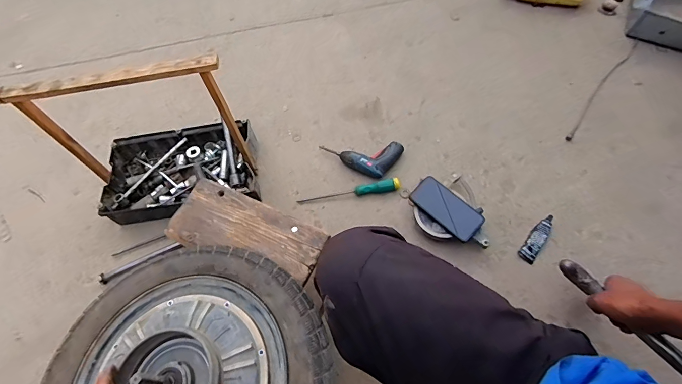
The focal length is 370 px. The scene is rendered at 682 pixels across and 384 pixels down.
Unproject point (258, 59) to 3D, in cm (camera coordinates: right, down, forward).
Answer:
(-26.1, -41.9, 116.0)

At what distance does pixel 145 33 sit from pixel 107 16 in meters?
0.196

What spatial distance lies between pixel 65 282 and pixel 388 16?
3.775ft

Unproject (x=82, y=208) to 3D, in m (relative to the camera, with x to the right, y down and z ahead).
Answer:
(-0.659, 0.042, 0.938)

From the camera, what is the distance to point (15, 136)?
1056 millimetres

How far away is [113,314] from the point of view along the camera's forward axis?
50.0 cm

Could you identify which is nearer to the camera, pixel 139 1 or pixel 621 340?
pixel 621 340

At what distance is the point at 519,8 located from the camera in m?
1.159

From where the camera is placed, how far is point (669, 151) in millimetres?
856

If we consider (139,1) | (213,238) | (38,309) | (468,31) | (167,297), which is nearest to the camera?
(167,297)

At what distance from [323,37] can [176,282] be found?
0.932 meters

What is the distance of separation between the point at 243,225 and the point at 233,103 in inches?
22.67

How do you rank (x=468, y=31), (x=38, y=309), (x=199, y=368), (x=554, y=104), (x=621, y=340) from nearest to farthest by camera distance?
(x=199, y=368)
(x=621, y=340)
(x=38, y=309)
(x=554, y=104)
(x=468, y=31)

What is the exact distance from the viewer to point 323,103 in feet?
3.508

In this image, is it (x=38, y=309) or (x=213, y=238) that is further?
(x=38, y=309)

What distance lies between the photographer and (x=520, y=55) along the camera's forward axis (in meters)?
1.056

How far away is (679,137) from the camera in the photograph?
2.834 ft

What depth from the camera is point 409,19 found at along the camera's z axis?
117.2 centimetres

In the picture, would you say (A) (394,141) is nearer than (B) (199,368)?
No

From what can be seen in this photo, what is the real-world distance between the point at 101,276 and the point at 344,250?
0.684 metres

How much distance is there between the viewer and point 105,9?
1.358 m

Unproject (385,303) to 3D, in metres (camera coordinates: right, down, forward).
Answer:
(0.052, 0.130, 0.428)

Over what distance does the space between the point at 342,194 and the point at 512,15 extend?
0.798 meters
